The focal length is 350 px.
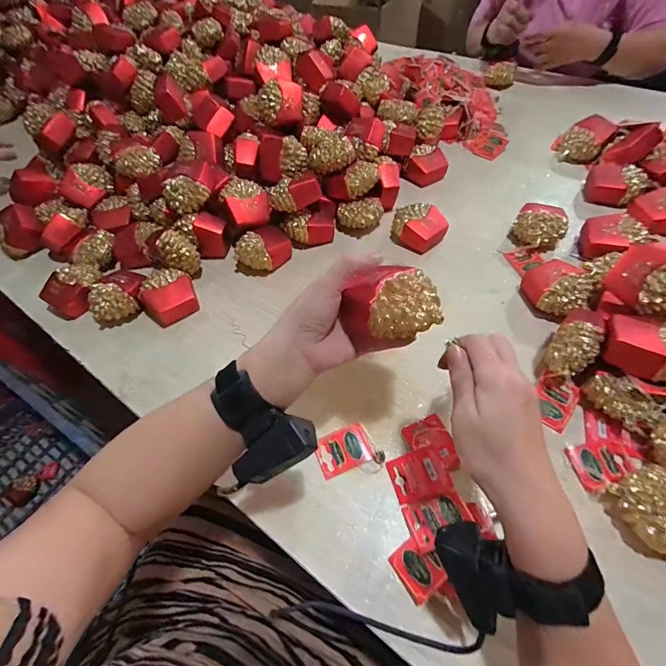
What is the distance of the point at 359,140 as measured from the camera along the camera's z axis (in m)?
0.582

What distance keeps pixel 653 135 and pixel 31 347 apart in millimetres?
1640

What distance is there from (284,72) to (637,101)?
0.720 meters

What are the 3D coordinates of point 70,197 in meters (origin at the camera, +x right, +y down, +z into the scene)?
(-0.460, -0.238, 0.615)

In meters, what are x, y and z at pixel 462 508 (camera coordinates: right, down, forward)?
(0.128, 0.174, 0.348)

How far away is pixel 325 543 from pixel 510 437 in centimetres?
23.0

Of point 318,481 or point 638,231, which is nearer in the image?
point 318,481

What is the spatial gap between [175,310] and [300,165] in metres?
0.312

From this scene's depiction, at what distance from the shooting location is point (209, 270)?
583 millimetres

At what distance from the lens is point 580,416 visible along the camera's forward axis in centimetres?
39.9

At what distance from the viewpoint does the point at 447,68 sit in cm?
83.4

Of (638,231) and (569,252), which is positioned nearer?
(638,231)

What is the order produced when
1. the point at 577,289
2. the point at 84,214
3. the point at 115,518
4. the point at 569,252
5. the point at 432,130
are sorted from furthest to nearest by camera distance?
1. the point at 432,130
2. the point at 84,214
3. the point at 569,252
4. the point at 577,289
5. the point at 115,518

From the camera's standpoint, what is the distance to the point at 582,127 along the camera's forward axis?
0.645m

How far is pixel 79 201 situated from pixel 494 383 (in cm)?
72.6

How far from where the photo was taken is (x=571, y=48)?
774 millimetres

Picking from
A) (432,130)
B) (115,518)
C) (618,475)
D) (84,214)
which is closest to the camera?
(115,518)

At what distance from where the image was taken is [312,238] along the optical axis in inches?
22.33

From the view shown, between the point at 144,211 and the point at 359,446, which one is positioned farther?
the point at 144,211

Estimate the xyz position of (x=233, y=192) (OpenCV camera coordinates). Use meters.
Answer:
(-0.156, -0.220, 0.547)

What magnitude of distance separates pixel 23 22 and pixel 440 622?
150.5 cm

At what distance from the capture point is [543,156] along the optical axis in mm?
684

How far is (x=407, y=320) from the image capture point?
0.276 meters
